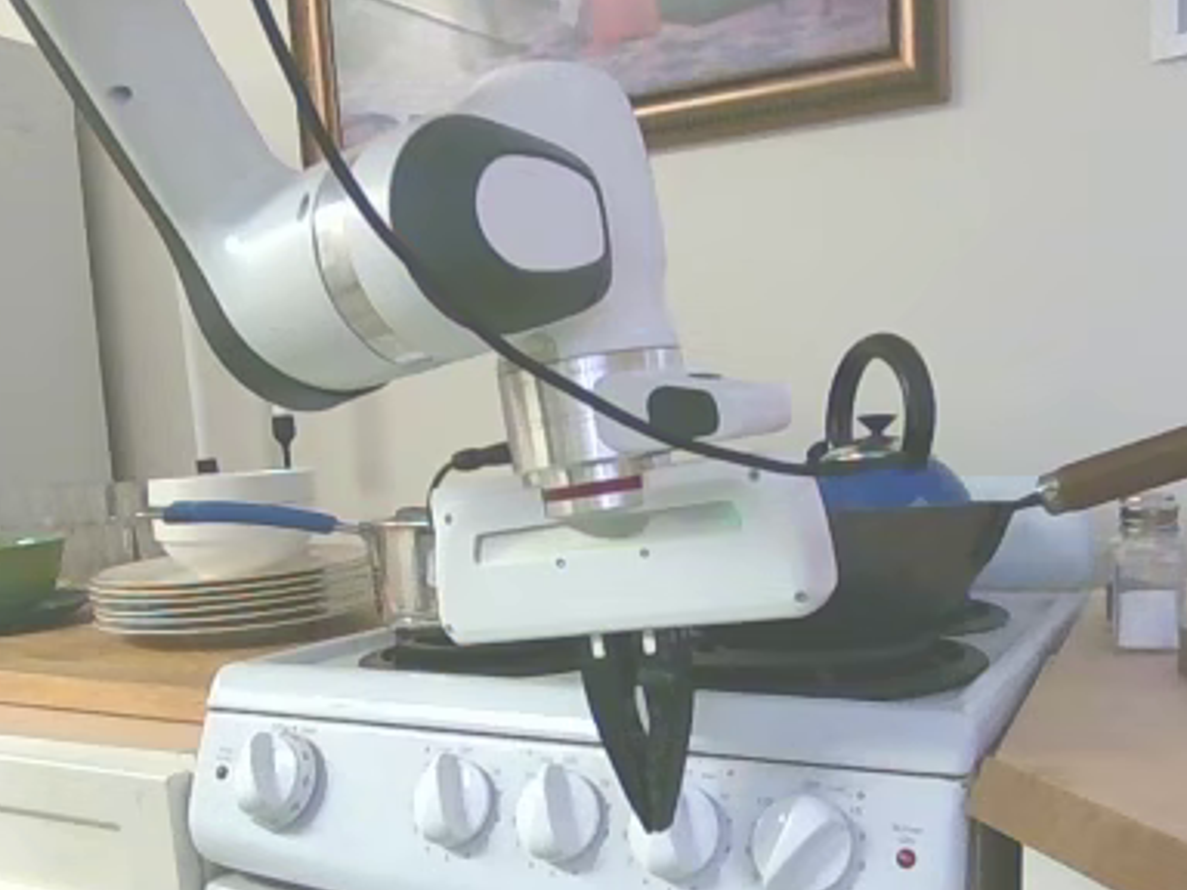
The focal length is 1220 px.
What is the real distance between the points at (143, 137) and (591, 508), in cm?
24.3
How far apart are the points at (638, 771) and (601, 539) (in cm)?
11.3
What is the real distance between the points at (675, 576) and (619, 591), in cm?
3.0
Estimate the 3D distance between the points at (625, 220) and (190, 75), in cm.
18.9
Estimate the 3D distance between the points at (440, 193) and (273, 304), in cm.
9.7
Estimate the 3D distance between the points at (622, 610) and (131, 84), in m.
0.30
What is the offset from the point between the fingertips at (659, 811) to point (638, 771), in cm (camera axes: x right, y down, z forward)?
-1.1, -2.1, -0.9
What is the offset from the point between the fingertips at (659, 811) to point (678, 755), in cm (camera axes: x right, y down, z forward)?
0.9, -2.8, -0.7
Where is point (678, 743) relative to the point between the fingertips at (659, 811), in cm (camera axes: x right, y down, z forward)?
0.8, -3.4, -0.8
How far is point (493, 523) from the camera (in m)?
0.59
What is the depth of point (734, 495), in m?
0.53
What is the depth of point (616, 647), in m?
0.58
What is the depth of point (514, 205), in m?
0.47
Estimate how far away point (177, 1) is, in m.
0.49
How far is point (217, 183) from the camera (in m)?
0.51
